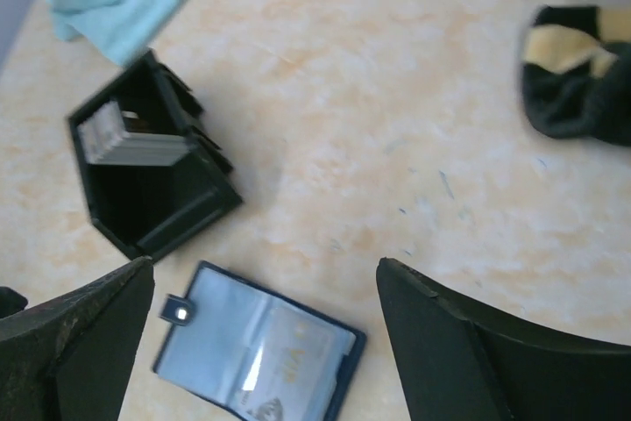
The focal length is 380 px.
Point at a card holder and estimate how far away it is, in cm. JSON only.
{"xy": [259, 354], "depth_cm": 30.5}
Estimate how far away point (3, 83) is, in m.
0.64
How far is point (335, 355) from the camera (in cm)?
28.1
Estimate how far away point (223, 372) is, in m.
0.31
